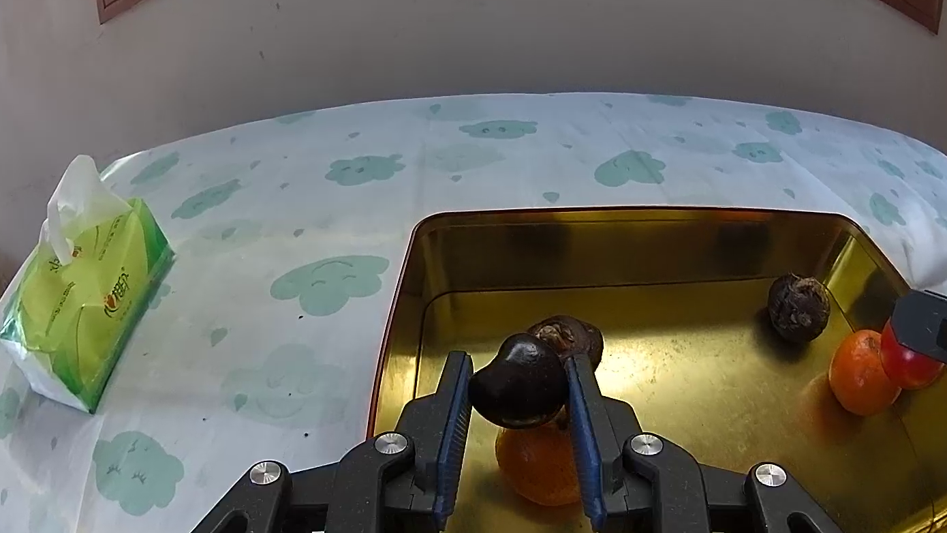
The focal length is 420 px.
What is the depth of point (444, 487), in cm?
7.3
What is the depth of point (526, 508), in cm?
12.8
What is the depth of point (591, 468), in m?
0.08
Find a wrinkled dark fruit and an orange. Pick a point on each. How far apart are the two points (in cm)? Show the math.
Wrinkled dark fruit: at (520, 388), depth ~ 10.6 cm
Orange: at (535, 459), depth ~ 11.6 cm
Gap in the image plane ~ 2.7 cm
Depth gap = 11.6 - 10.6 = 1.0 cm
Total distance = sqrt(gap in the image plane**2 + depth gap**2) = sqrt(2.7**2 + 1.0**2) = 2.9 cm
